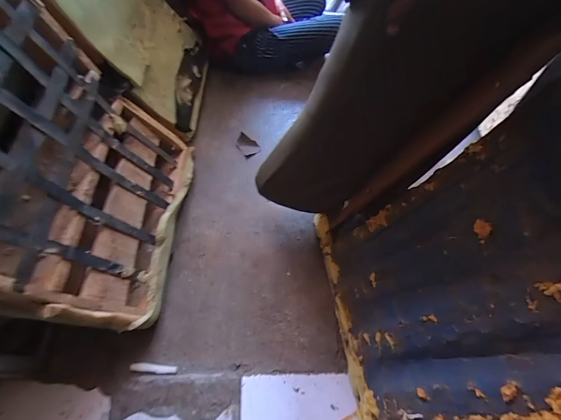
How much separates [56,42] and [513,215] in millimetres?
906

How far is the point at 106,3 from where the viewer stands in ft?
2.574

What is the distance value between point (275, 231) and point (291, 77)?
64.2 cm

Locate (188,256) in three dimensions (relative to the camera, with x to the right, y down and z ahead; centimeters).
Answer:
(-26.1, 13.2, 88.9)

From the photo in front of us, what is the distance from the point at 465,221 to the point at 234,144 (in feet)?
2.484

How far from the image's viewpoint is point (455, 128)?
0.557m

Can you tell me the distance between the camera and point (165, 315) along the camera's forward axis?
2.724 ft

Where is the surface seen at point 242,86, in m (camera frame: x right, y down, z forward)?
(-0.143, -0.458, 1.161)

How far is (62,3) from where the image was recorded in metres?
0.676

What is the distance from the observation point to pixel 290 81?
115.6 centimetres

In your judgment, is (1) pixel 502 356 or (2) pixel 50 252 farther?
(2) pixel 50 252

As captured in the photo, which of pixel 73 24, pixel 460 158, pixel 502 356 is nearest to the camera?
pixel 502 356

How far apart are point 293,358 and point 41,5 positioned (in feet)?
3.107

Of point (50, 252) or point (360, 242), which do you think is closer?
point (50, 252)

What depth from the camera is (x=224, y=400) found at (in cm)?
72.2

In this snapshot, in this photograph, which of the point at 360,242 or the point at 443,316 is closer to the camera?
the point at 443,316

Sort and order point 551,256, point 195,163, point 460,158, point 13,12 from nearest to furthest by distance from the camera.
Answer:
point 551,256, point 460,158, point 13,12, point 195,163

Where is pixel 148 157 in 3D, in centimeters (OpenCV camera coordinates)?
(-37.7, -15.1, 89.6)

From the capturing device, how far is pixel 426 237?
0.559 m

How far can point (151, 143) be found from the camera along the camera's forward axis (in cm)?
91.6

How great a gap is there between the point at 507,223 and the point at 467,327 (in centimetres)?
17.0

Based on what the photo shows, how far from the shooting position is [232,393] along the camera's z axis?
28.70 inches

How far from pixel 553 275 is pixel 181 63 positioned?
110.6cm
